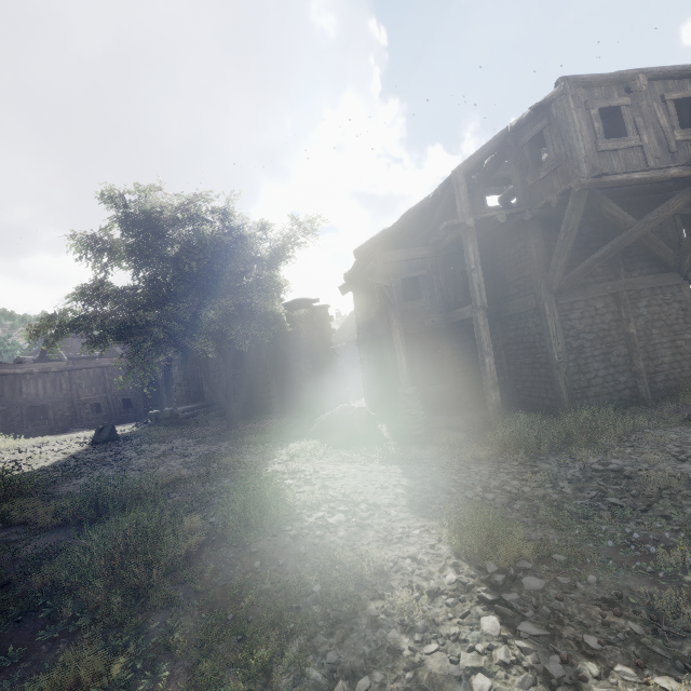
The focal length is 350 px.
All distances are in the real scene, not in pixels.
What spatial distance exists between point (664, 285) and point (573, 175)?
18.1 ft

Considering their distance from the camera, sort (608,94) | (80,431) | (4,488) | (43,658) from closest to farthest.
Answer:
1. (43,658)
2. (4,488)
3. (608,94)
4. (80,431)

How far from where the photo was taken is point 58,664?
344 centimetres

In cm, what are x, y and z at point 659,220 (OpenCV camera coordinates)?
(926, -368, 1020)

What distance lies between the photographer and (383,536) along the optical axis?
532 cm

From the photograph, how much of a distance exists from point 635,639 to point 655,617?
366 millimetres

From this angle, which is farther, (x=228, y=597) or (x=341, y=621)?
(x=228, y=597)

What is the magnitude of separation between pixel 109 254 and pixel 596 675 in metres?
15.0

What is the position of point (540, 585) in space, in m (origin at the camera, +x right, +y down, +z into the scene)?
(2.27, 2.80, 4.03)

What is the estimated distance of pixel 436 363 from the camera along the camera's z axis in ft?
60.1

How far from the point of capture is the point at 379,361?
1528cm

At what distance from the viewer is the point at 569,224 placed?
9820 mm

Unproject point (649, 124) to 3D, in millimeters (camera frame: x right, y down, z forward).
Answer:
(8391, -6096, 9539)

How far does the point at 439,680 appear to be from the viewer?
3084 millimetres

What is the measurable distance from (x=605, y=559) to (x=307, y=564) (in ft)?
12.6

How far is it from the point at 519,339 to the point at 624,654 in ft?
35.2

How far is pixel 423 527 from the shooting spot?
553 centimetres

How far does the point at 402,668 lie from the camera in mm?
3258

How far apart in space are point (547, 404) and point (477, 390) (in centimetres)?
416

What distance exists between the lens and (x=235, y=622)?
13.0 feet

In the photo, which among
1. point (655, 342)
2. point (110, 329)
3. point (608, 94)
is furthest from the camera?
point (110, 329)

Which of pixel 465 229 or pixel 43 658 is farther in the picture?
pixel 465 229

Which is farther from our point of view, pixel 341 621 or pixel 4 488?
pixel 4 488
